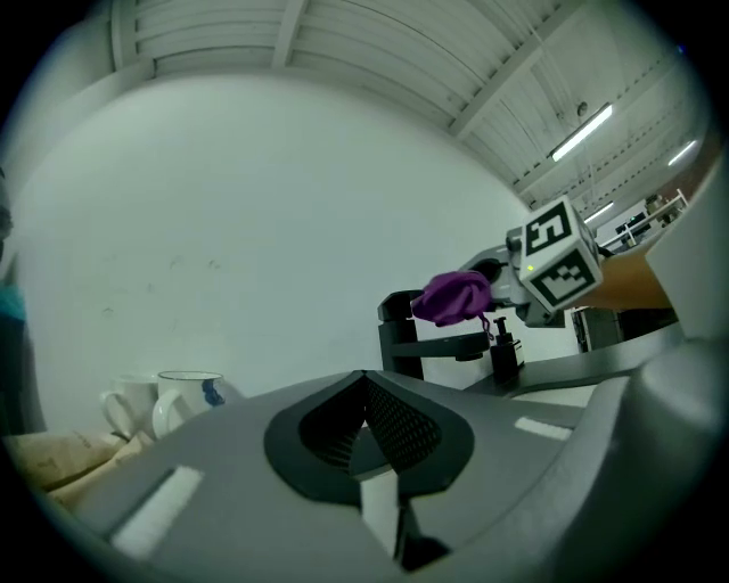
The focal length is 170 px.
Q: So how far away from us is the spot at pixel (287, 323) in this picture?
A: Roughly 23.1 cm.
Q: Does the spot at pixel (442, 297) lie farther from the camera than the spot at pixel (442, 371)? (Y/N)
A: N.
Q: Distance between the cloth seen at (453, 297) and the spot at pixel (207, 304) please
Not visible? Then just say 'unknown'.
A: Roughly 32.6 cm.
